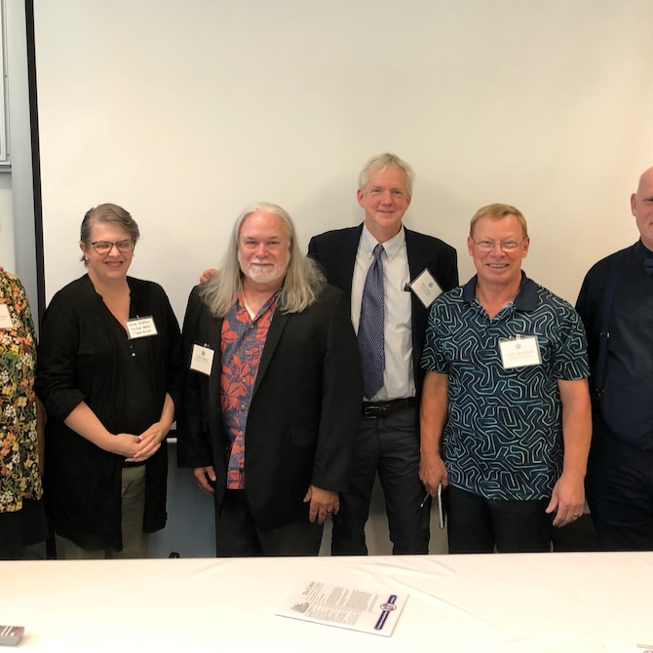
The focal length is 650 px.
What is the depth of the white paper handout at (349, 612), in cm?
147.1
